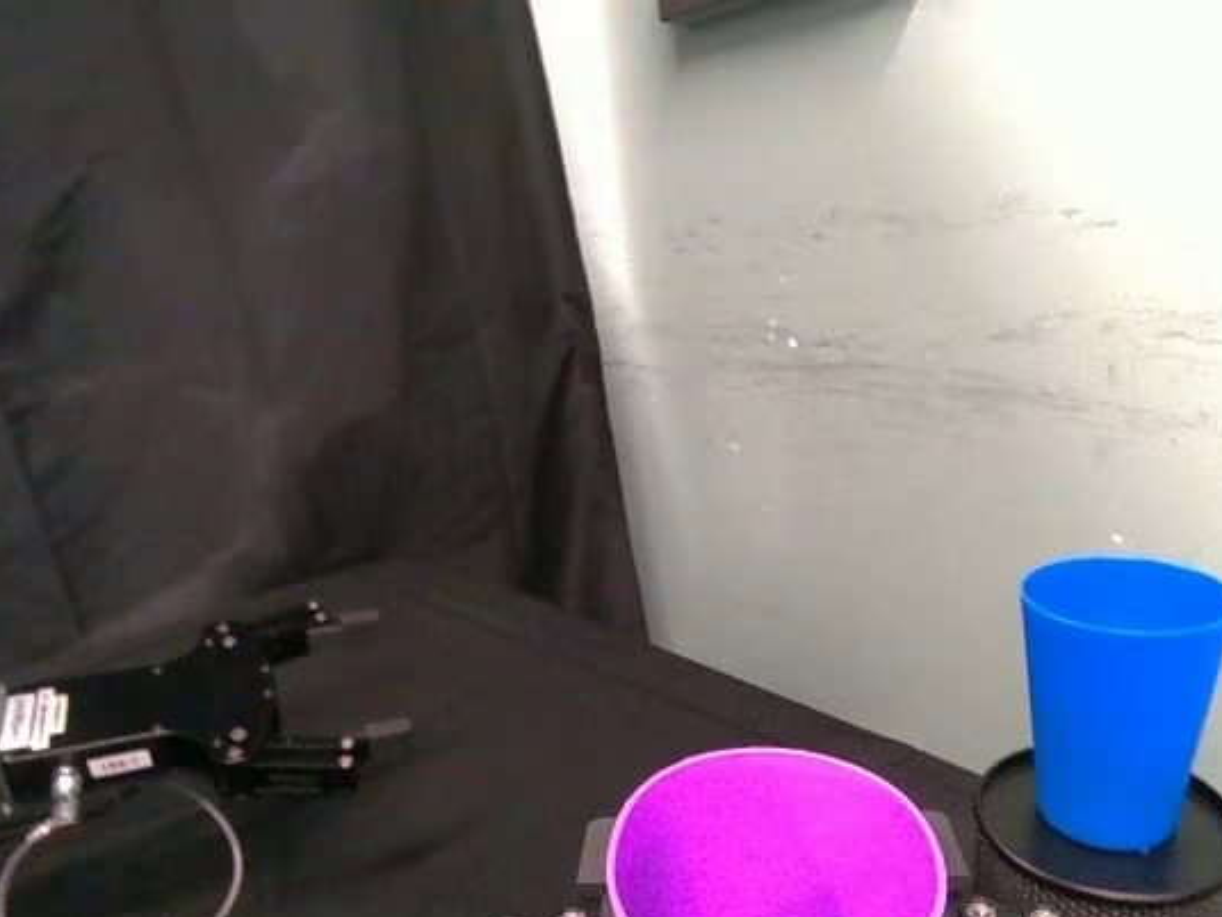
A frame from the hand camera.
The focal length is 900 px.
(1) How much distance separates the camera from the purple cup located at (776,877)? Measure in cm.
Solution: roughly 16.8 centimeters
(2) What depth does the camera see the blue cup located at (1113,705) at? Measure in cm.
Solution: roughly 26.5 centimeters
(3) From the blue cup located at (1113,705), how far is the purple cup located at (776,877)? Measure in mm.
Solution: roughly 146 millimeters
